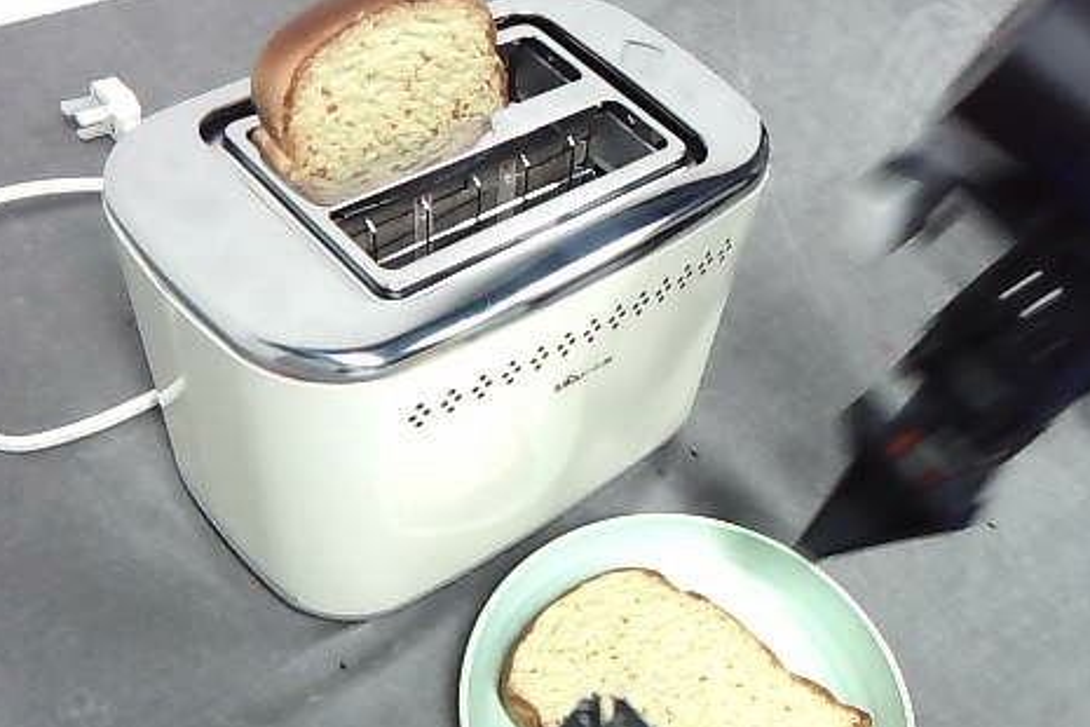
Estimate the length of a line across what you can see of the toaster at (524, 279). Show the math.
True size ≈ 25.6 cm
Endpoints: (159, 394), (752, 209)
Apparent size = √((752 − 159)² + (394 − 209)²) = 621 px
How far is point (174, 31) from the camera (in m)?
0.735
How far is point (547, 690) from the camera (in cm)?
46.6
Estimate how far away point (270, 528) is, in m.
0.431
